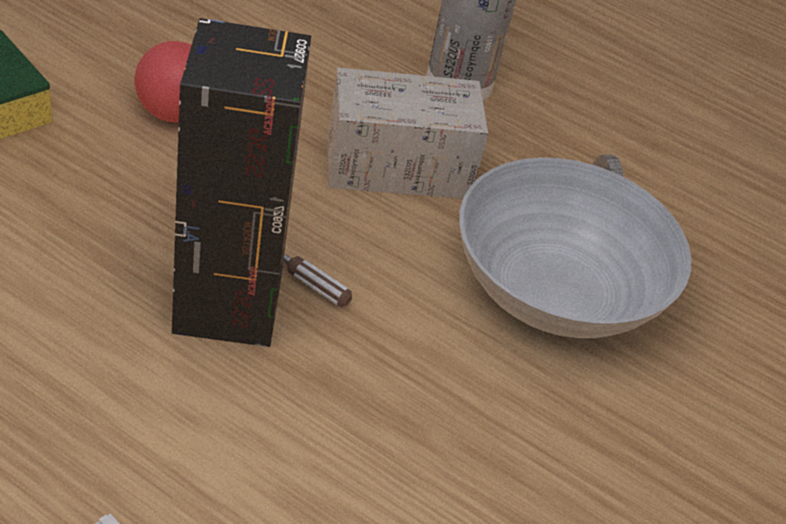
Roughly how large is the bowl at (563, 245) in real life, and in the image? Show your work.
Actual size: about 17.4 cm
Edges: (459, 211), (684, 286)
Size in pixels = sqrt((684 - 459)^2 + (286 - 211)^2) = 237 px
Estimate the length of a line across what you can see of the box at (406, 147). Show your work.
Actual size: about 9.7 cm
Edges: (402, 193), (413, 74)
Size in pixels = sqrt((413 - 402)^2 + (193 - 74)^2) = 120 px
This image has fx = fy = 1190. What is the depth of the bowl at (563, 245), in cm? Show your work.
Distance = focal length * actual size / size in pixels = 1190 * 17.4 / 237 = 87.4 cm
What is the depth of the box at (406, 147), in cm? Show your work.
Distance = focal length * actual size / size in pixels = 1190 * 9.7 / 120 = 96.2 cm
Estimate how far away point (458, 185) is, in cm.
97.3
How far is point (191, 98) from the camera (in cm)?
68.9
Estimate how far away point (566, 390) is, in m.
0.853
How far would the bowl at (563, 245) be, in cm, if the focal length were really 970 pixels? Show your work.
Distance = focal length * actual size / size in pixels = 970 * 17.4 / 237 = 71.2 cm
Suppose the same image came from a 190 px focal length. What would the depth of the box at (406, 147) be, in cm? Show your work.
Distance = focal length * actual size / size in pixels = 190 * 9.7 / 120 = 15.4 cm
